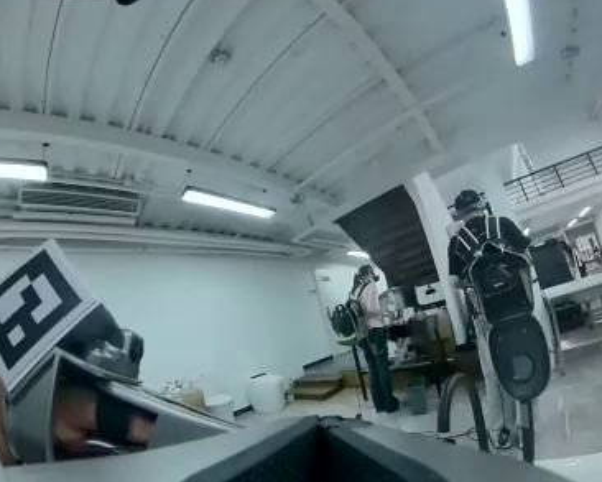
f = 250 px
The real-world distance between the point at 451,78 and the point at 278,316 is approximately 13.2 feet.
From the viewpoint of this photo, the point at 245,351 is 11.5 feet away.
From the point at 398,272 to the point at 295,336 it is 7.5 feet.
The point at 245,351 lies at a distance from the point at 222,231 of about 6.4 feet.
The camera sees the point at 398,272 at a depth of 14.7 feet.
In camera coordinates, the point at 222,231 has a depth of 13.2 feet.
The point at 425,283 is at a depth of 11.6 feet.
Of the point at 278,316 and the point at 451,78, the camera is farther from the point at 278,316.
